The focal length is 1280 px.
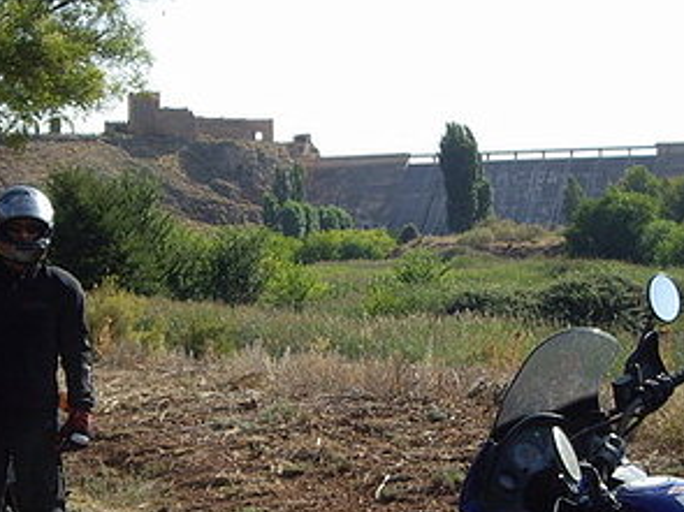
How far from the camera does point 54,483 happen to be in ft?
21.0

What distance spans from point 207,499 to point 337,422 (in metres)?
2.51

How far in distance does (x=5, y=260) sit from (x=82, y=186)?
26.4m

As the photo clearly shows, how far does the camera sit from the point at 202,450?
11141 mm

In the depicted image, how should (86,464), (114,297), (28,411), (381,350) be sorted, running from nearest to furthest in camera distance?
(28,411) < (86,464) < (381,350) < (114,297)

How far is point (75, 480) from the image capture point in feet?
34.4

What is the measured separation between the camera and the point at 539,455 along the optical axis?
365 cm

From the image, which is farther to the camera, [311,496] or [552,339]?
[311,496]

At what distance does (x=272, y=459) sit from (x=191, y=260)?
99.8 ft

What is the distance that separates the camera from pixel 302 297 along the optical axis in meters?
47.3

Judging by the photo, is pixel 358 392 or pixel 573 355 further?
pixel 358 392

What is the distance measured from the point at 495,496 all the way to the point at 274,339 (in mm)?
18123

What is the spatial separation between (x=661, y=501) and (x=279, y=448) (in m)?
7.82

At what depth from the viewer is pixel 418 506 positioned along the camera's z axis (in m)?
8.84

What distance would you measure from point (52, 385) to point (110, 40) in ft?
71.0

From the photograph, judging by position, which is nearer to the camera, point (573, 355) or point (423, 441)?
point (573, 355)

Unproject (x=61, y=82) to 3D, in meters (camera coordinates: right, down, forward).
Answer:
(-5.67, -3.50, 26.27)

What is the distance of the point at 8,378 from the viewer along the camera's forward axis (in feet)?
20.7

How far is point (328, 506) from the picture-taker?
29.8 feet

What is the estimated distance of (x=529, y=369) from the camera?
156 inches

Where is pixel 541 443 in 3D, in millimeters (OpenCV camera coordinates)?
(579, 546, 3663)

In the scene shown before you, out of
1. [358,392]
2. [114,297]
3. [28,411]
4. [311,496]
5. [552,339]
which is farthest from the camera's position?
[114,297]

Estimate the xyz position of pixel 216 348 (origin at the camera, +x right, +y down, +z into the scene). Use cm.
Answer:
(-210, 157, 2152)
